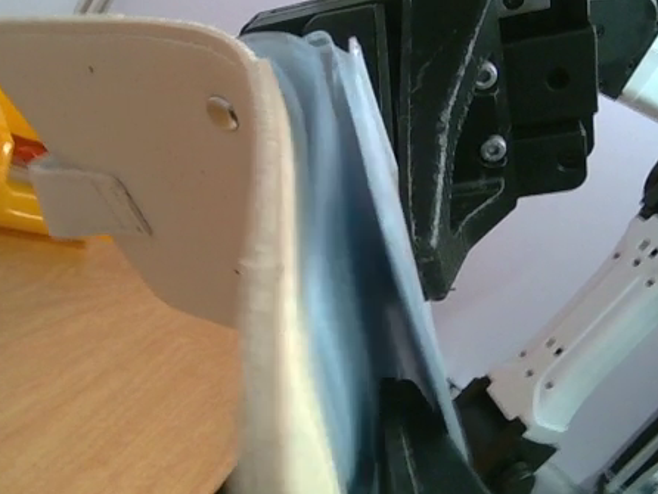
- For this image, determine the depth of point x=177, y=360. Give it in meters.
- 0.527 m
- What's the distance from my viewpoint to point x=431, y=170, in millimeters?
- 111 mm
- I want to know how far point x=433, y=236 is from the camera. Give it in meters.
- 0.102 m
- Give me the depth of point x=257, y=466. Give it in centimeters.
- 6.5 cm
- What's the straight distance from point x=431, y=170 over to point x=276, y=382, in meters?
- 0.058 m
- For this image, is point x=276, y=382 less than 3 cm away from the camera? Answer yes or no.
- no
